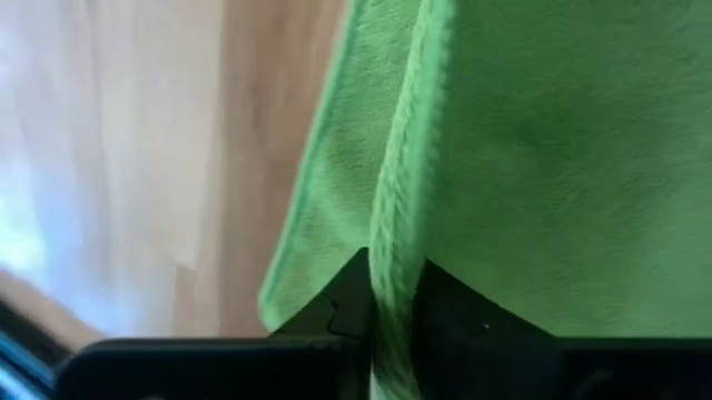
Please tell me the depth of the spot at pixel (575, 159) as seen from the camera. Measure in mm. 99 millimeters
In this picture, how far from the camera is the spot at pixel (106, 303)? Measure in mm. 249 millimeters
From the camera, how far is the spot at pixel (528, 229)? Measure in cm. 11.1 centimeters
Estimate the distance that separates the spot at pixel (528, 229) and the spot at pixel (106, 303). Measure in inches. 10.8 inches
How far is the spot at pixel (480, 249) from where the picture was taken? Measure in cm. 11.6 centimeters
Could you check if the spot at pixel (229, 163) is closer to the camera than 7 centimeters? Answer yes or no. No
